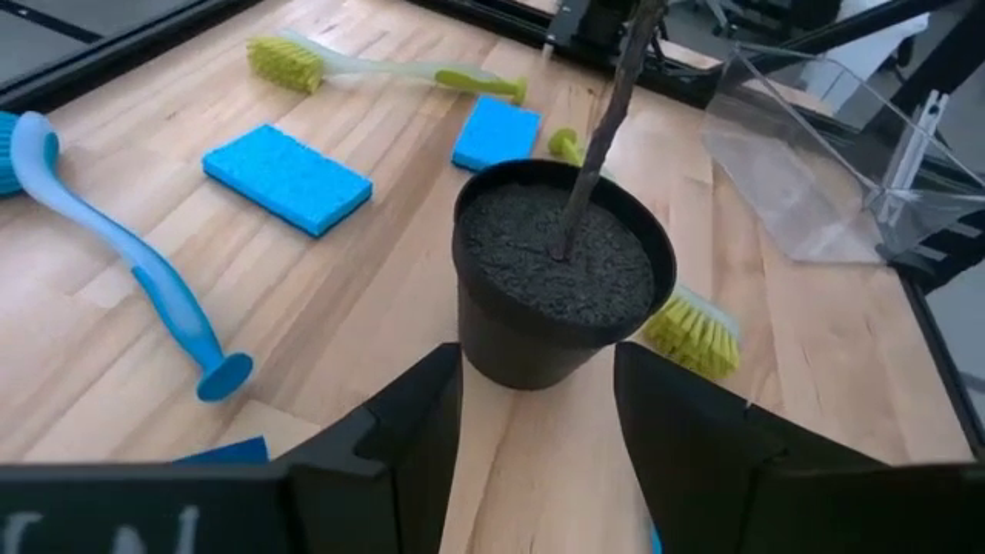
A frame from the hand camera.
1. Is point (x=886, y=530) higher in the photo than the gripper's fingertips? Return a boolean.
false
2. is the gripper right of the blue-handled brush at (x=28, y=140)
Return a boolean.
true
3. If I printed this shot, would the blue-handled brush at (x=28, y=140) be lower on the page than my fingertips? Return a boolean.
false
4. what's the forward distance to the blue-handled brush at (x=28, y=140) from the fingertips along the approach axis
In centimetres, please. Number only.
22.0
